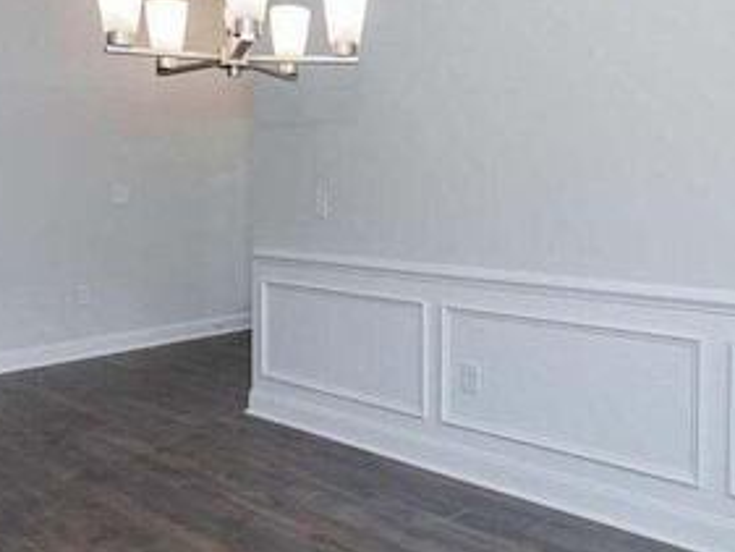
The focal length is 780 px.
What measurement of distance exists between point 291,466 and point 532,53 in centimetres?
205

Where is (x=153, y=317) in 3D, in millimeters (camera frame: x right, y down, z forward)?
(-1573, 285, 5865)

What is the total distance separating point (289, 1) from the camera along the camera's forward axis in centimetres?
390

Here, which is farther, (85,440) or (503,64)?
(85,440)

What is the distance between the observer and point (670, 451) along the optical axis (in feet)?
9.42

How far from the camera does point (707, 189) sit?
2.65m

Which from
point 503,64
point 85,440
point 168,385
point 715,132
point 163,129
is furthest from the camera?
point 163,129

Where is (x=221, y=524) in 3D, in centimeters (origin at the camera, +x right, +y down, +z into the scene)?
(-54, 90, 302)

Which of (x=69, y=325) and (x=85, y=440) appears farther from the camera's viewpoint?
(x=69, y=325)

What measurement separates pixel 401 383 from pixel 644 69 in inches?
68.7

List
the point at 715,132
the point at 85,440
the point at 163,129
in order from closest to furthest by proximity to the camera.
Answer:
the point at 715,132 → the point at 85,440 → the point at 163,129

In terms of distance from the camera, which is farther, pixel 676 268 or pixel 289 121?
pixel 289 121

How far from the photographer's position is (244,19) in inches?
89.3

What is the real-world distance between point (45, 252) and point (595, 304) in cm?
375

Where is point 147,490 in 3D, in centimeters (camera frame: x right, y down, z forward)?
(-89, 86, 333)

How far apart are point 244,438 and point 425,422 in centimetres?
94

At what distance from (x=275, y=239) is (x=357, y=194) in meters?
0.62

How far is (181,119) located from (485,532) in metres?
4.04

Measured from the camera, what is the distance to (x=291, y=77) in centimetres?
267

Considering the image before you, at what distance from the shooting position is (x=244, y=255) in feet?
21.1

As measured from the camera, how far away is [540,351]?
3.17m

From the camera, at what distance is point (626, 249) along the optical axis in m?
2.88

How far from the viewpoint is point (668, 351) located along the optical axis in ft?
9.30
